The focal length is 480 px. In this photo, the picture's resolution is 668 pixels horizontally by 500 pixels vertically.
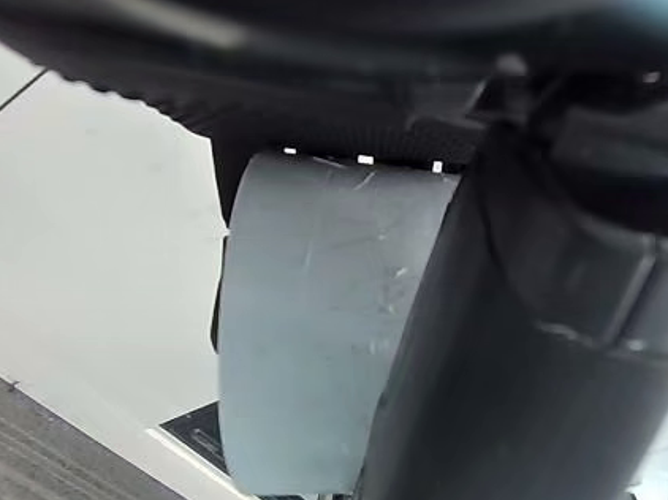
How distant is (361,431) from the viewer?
89mm

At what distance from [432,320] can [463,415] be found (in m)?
0.013

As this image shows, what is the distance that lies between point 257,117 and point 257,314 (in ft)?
0.118

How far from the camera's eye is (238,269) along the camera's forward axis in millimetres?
92

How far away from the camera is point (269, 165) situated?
0.331 feet

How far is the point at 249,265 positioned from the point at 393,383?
3.6cm

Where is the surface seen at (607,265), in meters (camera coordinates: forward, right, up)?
(0.047, 0.029, -0.002)

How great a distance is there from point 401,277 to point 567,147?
0.043 m

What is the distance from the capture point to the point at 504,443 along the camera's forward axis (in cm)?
5.6

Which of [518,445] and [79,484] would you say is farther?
[79,484]

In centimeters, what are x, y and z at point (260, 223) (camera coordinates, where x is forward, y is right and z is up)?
(9.4, -1.4, 0.5)

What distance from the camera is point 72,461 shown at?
32.67 inches

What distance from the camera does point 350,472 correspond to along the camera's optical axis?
0.300 ft

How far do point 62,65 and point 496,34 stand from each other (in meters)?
0.048

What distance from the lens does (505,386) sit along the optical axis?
54 millimetres

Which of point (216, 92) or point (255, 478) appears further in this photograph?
point (255, 478)

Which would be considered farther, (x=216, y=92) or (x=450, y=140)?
(x=450, y=140)

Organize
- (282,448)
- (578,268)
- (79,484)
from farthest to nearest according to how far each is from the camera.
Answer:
(79,484), (282,448), (578,268)

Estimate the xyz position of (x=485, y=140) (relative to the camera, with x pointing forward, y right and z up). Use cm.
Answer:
(6.1, 2.0, 1.4)

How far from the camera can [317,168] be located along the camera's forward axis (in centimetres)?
10.0

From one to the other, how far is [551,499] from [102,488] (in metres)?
0.959

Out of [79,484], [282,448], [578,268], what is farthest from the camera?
[79,484]

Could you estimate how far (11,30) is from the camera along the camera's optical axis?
0.187ft
